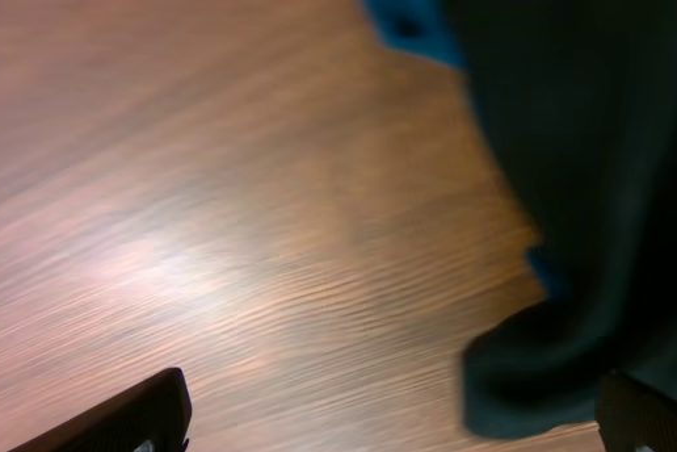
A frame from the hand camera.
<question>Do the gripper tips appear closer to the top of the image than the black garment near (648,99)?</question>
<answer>No</answer>
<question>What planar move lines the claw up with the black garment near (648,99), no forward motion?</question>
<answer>11.3 cm right / 4.7 cm up</answer>
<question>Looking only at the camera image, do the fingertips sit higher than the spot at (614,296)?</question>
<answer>No</answer>
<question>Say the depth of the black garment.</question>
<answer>Around 19.4 cm</answer>
